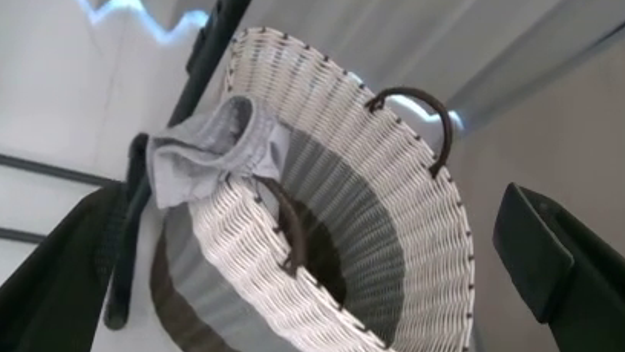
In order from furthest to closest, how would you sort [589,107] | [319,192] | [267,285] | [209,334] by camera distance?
[589,107] > [319,192] > [209,334] > [267,285]

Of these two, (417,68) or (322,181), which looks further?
(417,68)

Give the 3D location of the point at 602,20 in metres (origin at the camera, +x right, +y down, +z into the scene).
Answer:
(0.713, -0.381, 1.297)

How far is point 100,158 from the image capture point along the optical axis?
38.19 inches

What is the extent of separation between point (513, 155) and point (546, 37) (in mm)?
316

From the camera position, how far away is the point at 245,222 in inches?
22.37

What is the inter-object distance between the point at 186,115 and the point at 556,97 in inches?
38.55

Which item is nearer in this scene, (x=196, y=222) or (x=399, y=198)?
(x=196, y=222)

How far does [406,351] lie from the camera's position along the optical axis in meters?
0.689

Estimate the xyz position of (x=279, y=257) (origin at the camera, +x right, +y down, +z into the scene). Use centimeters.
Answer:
(-3.7, 9.2, 55.3)

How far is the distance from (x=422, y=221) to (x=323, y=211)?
21.1cm

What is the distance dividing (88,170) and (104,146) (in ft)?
0.229

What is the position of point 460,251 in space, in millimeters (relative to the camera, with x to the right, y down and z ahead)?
(205, 106, 700)

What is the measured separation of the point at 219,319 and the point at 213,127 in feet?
1.138

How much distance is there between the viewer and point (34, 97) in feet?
3.155

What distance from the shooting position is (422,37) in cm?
130.0

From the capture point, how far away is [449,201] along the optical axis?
73.1cm

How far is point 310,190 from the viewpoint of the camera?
0.922 metres

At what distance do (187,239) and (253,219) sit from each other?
0.520ft

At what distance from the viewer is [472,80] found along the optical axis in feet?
4.831

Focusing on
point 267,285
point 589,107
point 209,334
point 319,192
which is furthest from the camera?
point 589,107

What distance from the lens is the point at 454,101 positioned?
1.547 meters

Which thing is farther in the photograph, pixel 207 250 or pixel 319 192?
pixel 319 192
